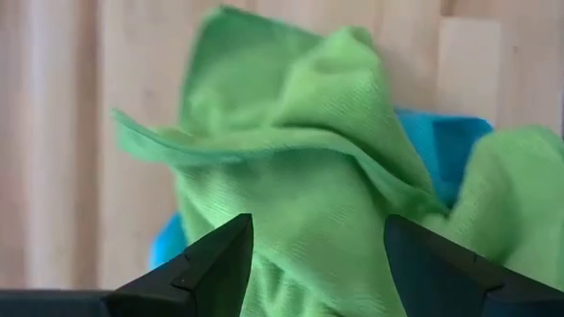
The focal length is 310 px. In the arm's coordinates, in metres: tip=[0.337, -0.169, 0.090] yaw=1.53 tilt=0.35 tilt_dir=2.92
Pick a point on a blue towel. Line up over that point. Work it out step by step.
Blue towel: at (443, 135)
Spot straight below the gripper: (310, 216)
Error right in the picture ≈ 0.083 m
Error up in the picture ≈ 0.043 m
Picture right, in the arm's axes = (cos(yaw), sin(yaw)) = (cos(1.53), sin(1.53)) = (0.041, 0.999)
Picture up, in the arm's axes = (-sin(yaw), cos(yaw)) = (-0.999, 0.041)
Move = error right × picture right + error up × picture up = 0.083 × (0.041, 0.999) + 0.043 × (-0.999, 0.041) = (-0.040, 0.085) m
Goal = tip + move = (0.337, -0.169) + (-0.040, 0.085) = (0.297, -0.084) m
Distance to move = √((-0.040)² + 0.085²) = 0.094 m
Lined up already (within 0.02 m)? 0.094 ≥ 0.02, so no
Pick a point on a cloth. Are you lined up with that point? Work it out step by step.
Cloth: at (312, 163)
Spot straight below the gripper: (310, 216)
Error right in the picture ≈ 0.002 m
Error up in the picture ≈ 0.025 m
Picture right, in the arm's axes = (cos(yaw), sin(yaw)) = (cos(1.53), sin(1.53)) = (0.041, 0.999)
Picture up, in the arm's axes = (-sin(yaw), cos(yaw)) = (-0.999, 0.041)
Move = error right × picture right + error up × picture up = 0.002 × (0.041, 0.999) + 0.025 × (-0.999, 0.041) = (-0.025, 0.003) m
Goal = tip + move = (0.337, -0.169) + (-0.025, 0.003) = (0.312, -0.166) m
Distance to move = √((-0.025)² + 0.003²) = 0.025 m
Lined up (within 0.02 m)? 0.025 ≥ 0.02, so no
